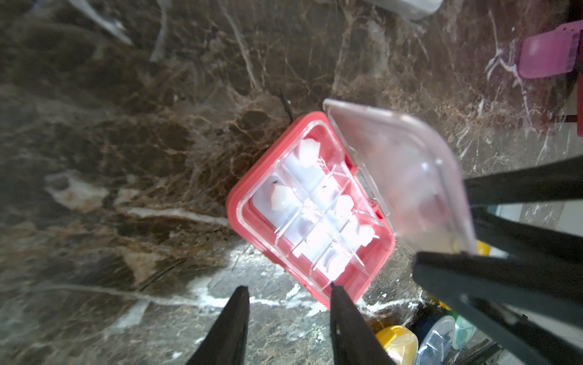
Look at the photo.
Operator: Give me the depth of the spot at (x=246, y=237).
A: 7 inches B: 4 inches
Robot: B
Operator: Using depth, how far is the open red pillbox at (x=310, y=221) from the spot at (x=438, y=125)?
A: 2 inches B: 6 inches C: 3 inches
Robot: B
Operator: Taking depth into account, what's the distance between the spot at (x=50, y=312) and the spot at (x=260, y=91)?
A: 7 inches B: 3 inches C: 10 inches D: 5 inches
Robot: D
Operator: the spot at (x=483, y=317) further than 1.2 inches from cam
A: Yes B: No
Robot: A
